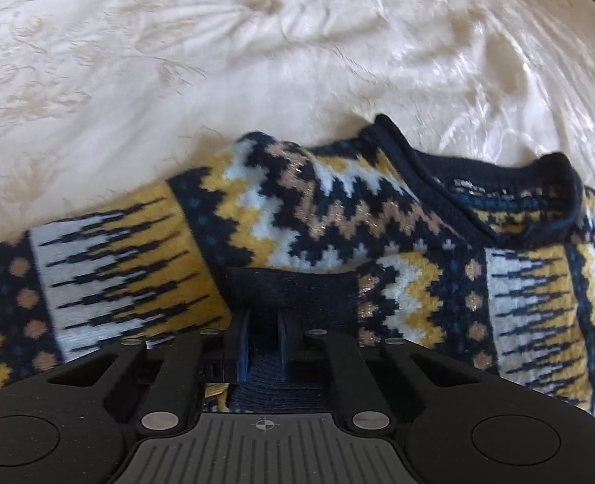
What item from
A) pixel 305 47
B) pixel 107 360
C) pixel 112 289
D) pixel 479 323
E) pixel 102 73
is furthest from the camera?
pixel 305 47

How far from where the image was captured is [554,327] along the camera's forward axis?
0.601 feet

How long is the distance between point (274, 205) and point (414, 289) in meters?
0.086

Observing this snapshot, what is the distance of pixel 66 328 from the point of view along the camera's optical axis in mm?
142

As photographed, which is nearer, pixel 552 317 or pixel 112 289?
pixel 112 289

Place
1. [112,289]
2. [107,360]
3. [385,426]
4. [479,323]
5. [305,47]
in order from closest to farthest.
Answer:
[385,426] → [107,360] → [112,289] → [479,323] → [305,47]

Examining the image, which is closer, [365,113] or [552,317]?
[552,317]

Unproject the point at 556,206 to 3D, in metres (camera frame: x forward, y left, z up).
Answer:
(0.229, -0.209, 0.026)

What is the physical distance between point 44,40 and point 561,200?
50.2 cm

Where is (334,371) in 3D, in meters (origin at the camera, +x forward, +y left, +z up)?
(0.082, -0.009, -0.031)

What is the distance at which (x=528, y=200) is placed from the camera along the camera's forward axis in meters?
0.231

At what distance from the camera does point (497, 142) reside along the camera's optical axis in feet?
0.841

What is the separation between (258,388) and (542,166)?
11.01 inches

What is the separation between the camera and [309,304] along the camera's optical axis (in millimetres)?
169

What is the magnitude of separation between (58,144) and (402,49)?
0.312 metres

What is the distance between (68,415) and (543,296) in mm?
250

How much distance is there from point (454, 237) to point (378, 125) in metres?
0.090

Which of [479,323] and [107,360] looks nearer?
[107,360]

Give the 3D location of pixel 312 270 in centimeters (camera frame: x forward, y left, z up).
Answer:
(18.1, -0.8, -1.4)

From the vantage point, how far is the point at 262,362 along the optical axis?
0.479 feet

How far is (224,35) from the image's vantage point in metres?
0.267

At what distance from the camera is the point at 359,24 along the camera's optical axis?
0.312 m

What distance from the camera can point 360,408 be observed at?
6.6 cm
